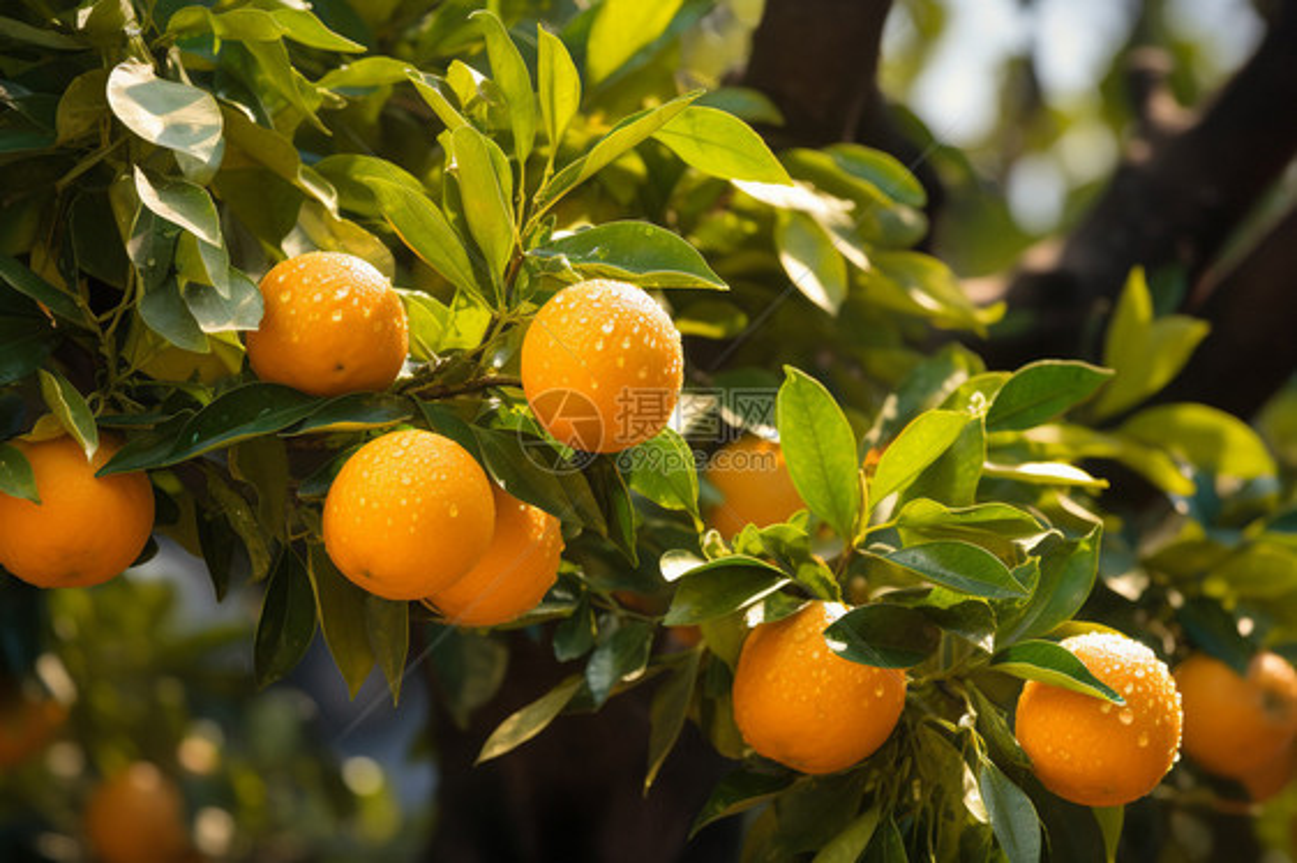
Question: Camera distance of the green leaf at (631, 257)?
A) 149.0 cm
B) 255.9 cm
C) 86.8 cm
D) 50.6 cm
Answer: C)

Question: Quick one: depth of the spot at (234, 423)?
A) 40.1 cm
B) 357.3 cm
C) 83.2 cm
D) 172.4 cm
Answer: C)

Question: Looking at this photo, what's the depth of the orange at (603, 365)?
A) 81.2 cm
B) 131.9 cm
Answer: A)

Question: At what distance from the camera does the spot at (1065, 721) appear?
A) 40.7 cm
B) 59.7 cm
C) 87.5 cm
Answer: C)

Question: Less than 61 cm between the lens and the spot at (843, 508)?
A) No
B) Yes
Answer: A)

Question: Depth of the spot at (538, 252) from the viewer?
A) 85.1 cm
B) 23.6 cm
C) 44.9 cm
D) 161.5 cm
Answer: A)

